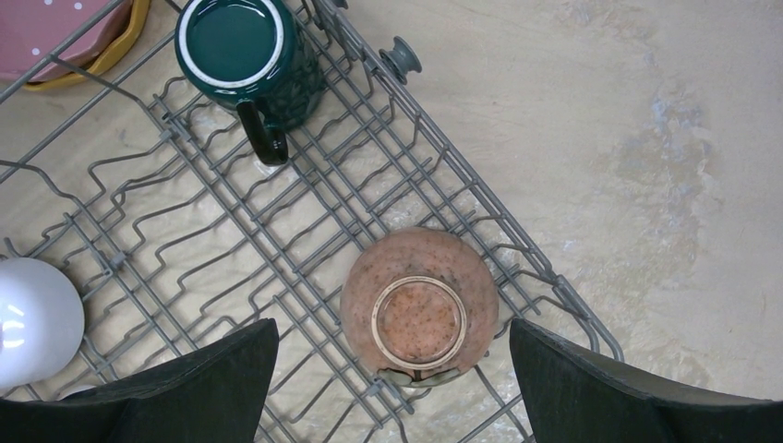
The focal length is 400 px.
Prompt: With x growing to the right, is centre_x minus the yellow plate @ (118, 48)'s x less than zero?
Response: no

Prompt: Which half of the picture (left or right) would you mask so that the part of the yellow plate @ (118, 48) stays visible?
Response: right

